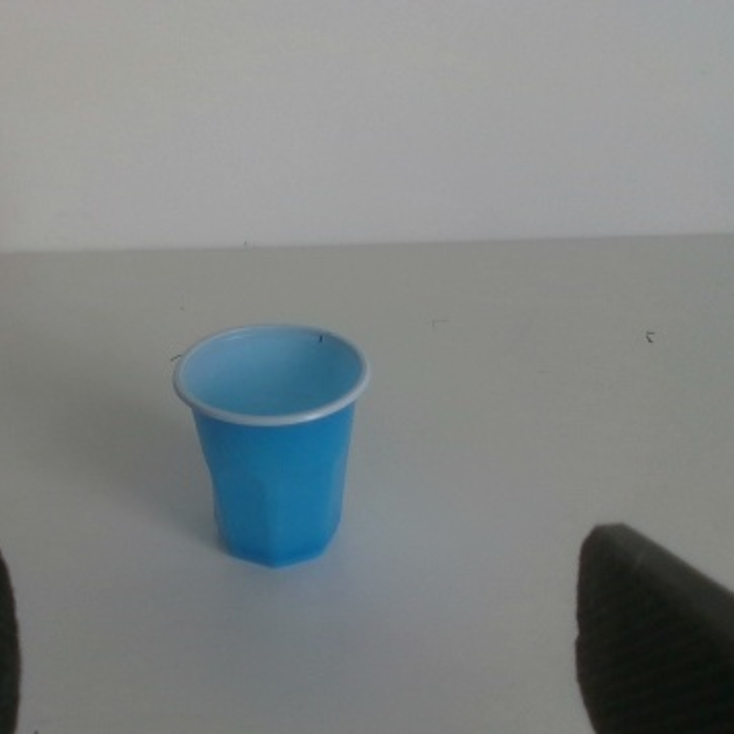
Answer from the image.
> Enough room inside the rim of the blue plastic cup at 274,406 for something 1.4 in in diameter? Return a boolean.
true
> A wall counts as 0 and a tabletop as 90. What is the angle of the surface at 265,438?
~10°
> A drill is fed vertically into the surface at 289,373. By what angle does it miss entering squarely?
~83°
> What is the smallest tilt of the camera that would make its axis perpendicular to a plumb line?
~29°
